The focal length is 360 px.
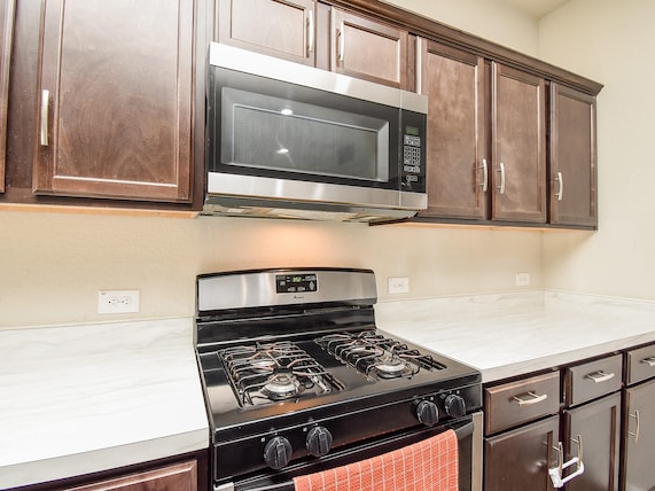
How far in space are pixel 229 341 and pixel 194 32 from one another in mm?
1058

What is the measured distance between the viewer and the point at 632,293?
1943mm

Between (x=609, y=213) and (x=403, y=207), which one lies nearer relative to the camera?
(x=403, y=207)

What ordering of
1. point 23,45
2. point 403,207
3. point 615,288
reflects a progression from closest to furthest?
1. point 23,45
2. point 403,207
3. point 615,288

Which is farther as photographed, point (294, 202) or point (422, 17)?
point (422, 17)

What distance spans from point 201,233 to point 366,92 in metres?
0.83

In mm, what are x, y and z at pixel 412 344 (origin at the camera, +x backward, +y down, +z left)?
(-1429, 396, -338)

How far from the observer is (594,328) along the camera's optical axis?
172 centimetres

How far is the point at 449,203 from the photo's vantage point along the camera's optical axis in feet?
5.09

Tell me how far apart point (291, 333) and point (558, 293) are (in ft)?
5.94

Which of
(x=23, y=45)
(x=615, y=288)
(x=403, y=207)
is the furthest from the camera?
(x=615, y=288)

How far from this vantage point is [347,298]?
1589 mm

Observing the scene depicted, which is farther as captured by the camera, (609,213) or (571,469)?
(609,213)

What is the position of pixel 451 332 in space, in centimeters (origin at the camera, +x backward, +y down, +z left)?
(-166, 40, -57)

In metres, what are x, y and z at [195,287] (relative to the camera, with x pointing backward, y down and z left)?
(-1.41, 0.17, 0.52)

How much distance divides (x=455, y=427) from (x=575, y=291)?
1613mm

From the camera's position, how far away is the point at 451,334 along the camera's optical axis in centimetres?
161

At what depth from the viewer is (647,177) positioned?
1877mm

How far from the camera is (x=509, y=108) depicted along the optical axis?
1723mm

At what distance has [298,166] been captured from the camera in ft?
3.82

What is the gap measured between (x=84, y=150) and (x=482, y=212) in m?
1.53

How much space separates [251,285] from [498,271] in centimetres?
155

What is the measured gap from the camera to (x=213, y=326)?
1336mm
